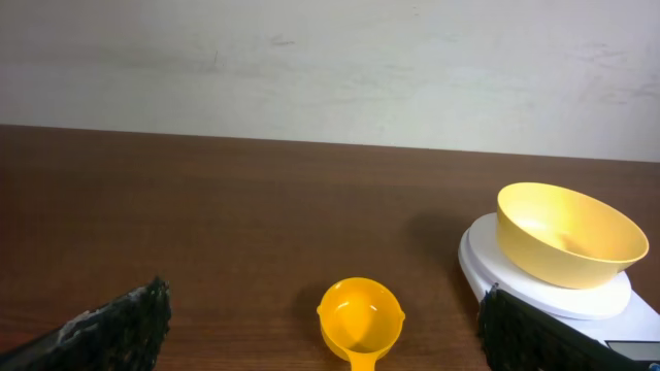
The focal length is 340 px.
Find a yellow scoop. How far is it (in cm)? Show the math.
Location: (361, 313)
Edge pixels: (325, 294), (391, 346)
Span in the image = √((391 - 325)² + (346 - 294)²) = 84 px
Actual span ≈ 6.3 cm
Depth = focal length × actual span / span in the image = 340 × 6.3 / 84 = 25.5 cm
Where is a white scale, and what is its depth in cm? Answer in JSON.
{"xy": [603, 310], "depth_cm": 27.9}
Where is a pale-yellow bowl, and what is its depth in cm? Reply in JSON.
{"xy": [571, 241], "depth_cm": 33.6}
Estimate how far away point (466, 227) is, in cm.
42.9
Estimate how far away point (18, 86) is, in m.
0.55
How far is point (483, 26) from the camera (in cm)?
53.7
